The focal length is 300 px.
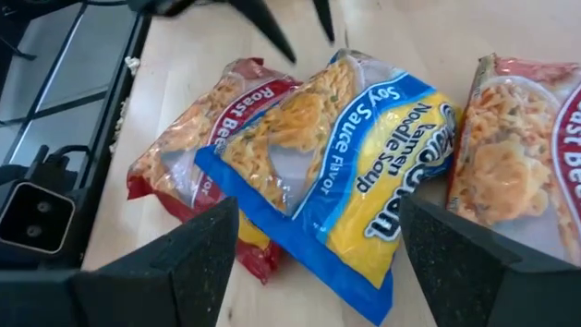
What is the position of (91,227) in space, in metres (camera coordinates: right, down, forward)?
(-0.159, 0.051, 0.238)

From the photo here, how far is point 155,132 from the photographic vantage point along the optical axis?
271 mm

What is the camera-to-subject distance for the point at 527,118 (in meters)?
0.142

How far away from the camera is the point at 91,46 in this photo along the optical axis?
1.258 feet

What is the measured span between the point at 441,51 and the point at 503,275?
211 millimetres

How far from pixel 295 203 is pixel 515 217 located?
0.312ft

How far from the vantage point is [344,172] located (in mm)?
149

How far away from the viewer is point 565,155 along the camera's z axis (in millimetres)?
129

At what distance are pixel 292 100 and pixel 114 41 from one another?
1.057ft

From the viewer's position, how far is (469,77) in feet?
0.687

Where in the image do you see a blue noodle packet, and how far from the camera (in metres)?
(359, 182), 0.145 metres

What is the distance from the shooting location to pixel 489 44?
8.59 inches

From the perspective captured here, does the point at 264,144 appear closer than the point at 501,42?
Yes

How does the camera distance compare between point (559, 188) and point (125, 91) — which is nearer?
point (559, 188)

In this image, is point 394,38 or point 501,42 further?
point 394,38

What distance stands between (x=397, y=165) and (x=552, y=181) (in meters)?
0.063

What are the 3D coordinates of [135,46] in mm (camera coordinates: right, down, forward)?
(-184, -139, 354)

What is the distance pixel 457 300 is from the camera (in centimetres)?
7.6
